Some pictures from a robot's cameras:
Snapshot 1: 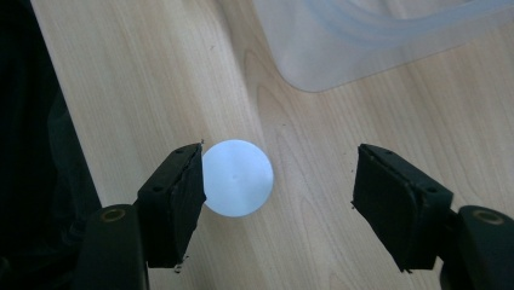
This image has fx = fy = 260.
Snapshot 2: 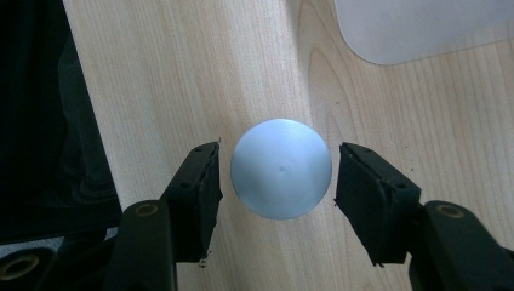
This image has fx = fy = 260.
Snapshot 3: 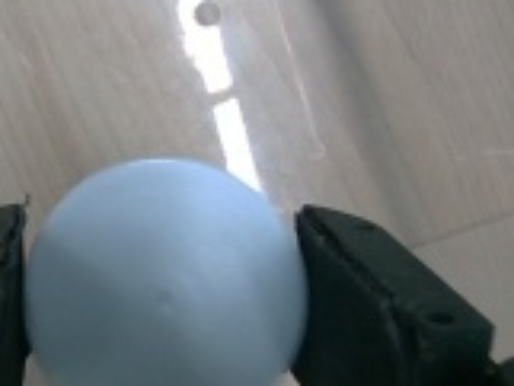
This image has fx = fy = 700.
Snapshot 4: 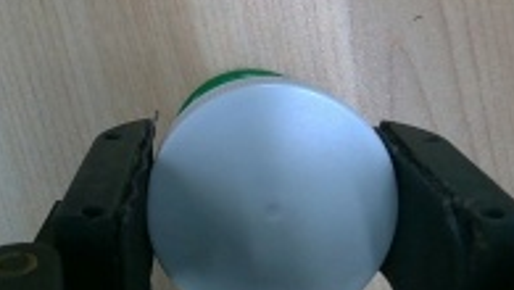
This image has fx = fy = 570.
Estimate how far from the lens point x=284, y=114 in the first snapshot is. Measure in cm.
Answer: 19.3cm.
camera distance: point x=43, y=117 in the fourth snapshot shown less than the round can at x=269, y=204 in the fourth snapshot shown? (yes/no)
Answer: No.
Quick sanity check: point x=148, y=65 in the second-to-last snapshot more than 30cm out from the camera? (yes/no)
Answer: No.
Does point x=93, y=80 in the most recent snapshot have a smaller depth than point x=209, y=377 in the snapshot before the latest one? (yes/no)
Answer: No.
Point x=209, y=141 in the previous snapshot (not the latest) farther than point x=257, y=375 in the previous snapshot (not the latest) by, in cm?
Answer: 8.2cm.
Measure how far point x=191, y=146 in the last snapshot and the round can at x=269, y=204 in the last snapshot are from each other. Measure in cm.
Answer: 1.5cm.
